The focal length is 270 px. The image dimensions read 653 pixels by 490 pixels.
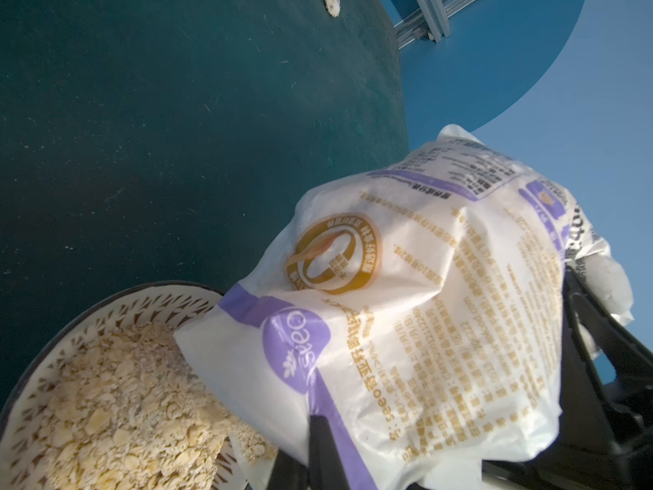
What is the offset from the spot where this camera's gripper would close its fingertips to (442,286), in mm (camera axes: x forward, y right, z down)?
(10, 47, -43)

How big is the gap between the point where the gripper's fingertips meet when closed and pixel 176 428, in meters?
0.075

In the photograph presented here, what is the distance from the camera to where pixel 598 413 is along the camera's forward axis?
0.126 meters

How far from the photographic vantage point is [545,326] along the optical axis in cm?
10.7

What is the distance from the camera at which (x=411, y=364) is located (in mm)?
95

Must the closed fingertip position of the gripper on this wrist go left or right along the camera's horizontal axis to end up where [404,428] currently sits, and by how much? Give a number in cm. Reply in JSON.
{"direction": "right", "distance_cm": 3.2}

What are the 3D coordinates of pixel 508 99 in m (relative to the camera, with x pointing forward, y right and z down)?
(0.575, 0.349, -0.259)

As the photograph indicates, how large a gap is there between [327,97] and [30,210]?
1.058ft

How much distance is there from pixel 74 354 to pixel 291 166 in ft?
0.750

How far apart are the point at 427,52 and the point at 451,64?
62mm

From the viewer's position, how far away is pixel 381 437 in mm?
86

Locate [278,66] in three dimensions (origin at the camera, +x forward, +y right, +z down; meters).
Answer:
(0.294, -0.051, -0.170)

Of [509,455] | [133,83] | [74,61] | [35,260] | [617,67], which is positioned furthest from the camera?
[617,67]

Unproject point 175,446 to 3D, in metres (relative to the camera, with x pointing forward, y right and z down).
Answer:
(0.119, -0.071, 0.089)

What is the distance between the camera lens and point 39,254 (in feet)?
0.407

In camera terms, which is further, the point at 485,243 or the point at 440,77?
the point at 440,77

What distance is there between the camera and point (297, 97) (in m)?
0.313

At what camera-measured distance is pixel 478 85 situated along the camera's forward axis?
23.58 inches

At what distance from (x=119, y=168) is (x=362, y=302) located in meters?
0.162

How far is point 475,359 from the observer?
0.311ft

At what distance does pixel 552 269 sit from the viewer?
123mm

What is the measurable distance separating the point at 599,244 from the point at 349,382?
158 millimetres

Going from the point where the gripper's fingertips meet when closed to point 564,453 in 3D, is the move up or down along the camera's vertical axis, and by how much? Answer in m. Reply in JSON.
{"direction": "down", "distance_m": 0.035}

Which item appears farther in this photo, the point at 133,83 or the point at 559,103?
the point at 559,103

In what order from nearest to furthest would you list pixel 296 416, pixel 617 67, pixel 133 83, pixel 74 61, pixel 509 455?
pixel 296 416, pixel 509 455, pixel 74 61, pixel 133 83, pixel 617 67

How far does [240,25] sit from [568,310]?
12.38 inches

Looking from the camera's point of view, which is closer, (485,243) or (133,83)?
(485,243)
